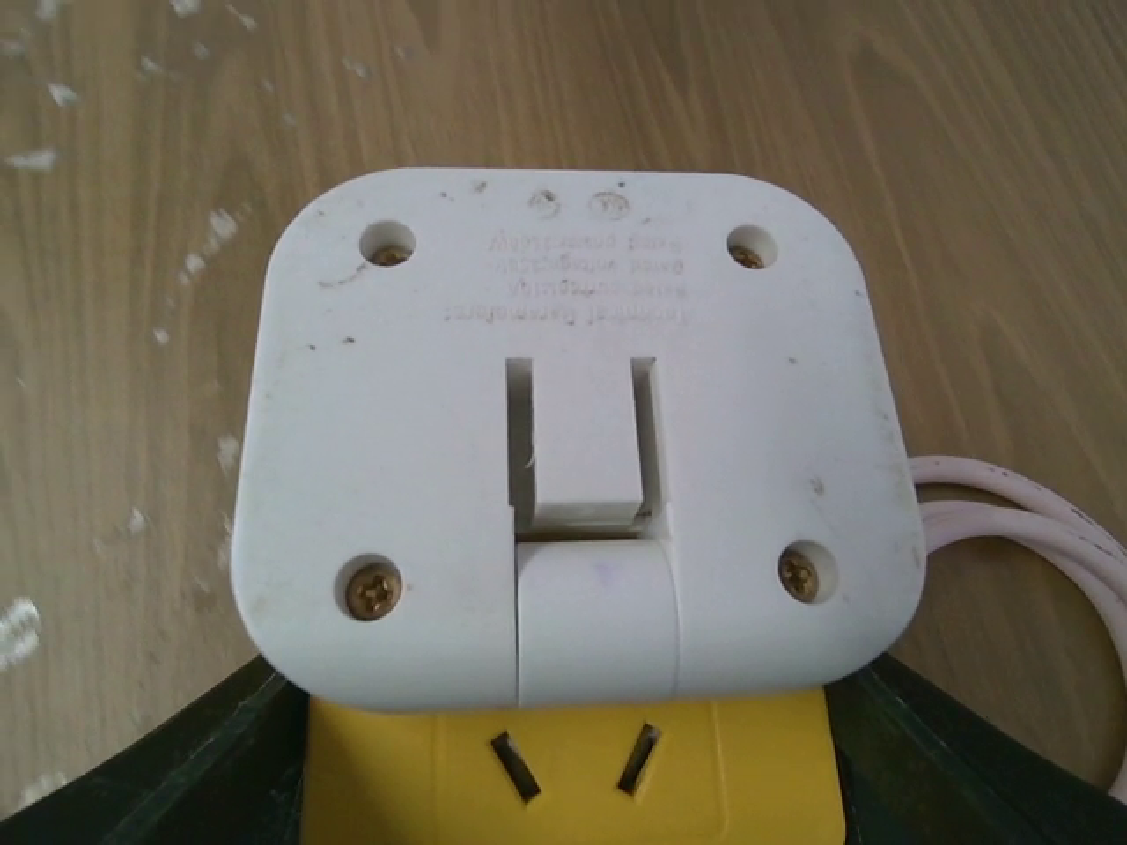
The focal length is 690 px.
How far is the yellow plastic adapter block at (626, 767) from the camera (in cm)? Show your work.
Physical span ≈ 5.7 cm
Opposite edges: (305, 767), (837, 767)
Span in pixels = 837 - 305 = 532 px
Depth = focal length · physical span / span in pixels = 690 · 5.7 / 532 = 7.4 cm
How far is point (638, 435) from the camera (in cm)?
7.1
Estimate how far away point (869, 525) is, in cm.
6.5
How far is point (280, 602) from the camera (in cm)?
5.9
